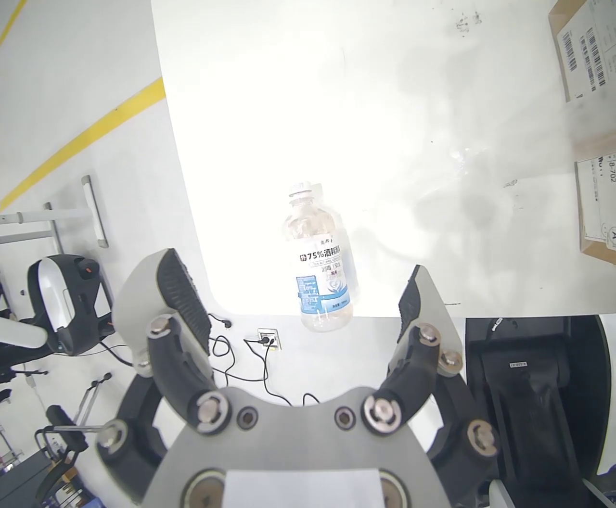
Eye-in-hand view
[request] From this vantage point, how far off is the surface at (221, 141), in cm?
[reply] 31.4 centimeters
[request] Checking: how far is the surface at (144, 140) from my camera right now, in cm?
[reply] 116.5 centimeters
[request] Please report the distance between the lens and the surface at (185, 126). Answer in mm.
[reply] 329 millimeters
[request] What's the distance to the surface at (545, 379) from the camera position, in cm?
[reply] 49.7 centimeters
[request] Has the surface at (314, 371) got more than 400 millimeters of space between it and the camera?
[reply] yes
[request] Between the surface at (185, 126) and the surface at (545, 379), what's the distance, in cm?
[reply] 91.7 centimeters
